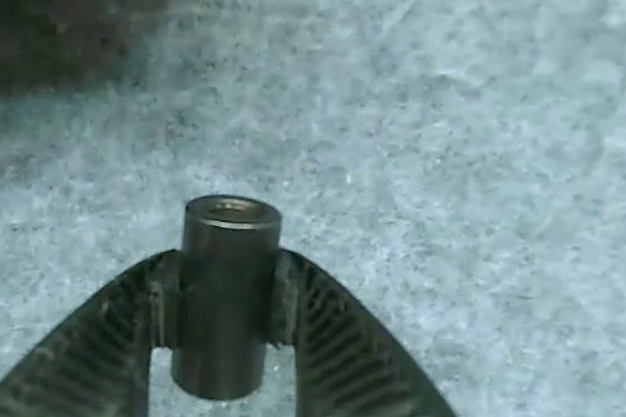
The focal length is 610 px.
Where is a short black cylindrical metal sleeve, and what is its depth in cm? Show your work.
Pixel: (232, 233)
Endpoints: (215, 398), (235, 197)
Span in the image = √((235 − 215)² + (398 − 197)²) = 202 px
Actual span ≈ 3.8 cm
Distance = focal length × actual span / span in the image = 610 × 3.8 / 202 = 11.5 cm
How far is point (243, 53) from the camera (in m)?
0.150
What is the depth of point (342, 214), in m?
0.153
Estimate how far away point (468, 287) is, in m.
0.153
